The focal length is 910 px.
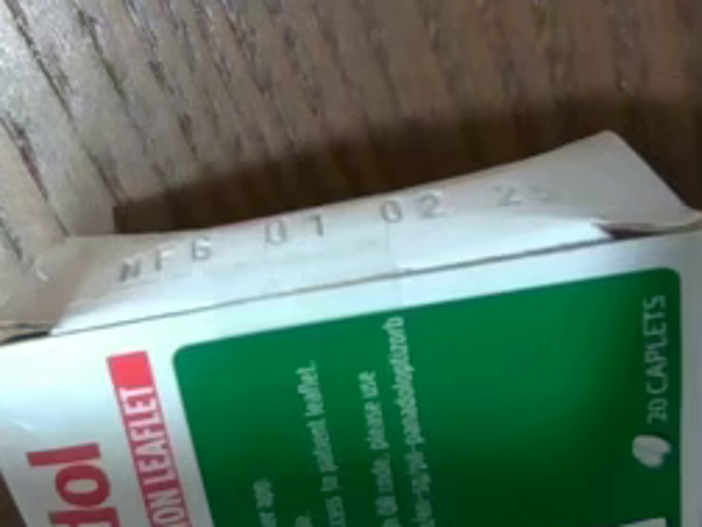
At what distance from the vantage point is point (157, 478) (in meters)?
0.063

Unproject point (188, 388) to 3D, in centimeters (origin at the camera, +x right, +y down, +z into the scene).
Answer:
(-1.1, 0.9, 6.2)

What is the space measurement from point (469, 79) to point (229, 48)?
22 mm

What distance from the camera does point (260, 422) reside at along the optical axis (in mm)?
63

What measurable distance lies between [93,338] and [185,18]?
0.035m

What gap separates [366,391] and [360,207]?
0.043 ft

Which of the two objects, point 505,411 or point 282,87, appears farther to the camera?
point 282,87

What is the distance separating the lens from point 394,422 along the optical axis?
0.063 meters

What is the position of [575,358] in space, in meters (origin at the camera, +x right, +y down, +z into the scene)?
(0.015, 0.007, 0.062)

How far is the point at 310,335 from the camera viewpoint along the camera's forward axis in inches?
2.40

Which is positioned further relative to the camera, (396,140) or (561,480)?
(396,140)

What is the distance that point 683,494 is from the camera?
2.60 inches

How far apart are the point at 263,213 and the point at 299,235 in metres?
0.026

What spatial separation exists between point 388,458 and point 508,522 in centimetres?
1.0

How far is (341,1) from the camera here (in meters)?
0.083

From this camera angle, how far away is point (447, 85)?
0.279 ft

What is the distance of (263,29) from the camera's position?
0.083 meters

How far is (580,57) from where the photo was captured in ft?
0.277

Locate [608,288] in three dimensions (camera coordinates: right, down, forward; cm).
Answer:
(1.7, 0.2, 6.1)

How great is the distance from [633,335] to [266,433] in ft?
0.086

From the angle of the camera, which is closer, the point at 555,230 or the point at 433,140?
the point at 555,230
